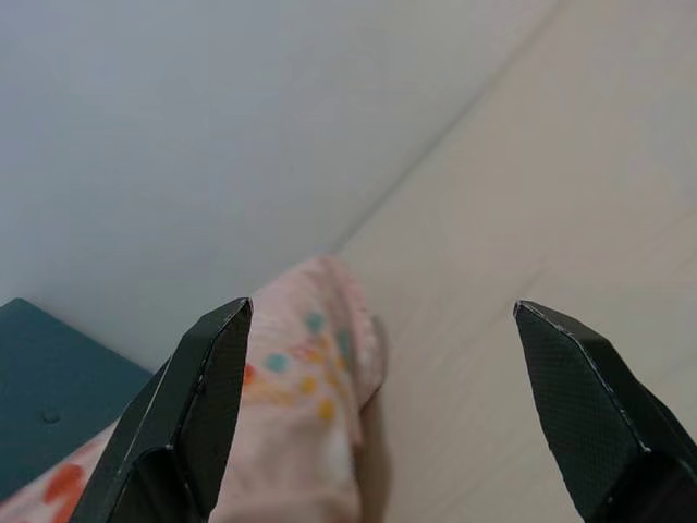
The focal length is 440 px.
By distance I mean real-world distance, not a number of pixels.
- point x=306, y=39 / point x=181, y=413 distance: 905 millimeters
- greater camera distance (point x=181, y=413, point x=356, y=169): Point x=356, y=169
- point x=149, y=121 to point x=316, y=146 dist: 330 millimeters
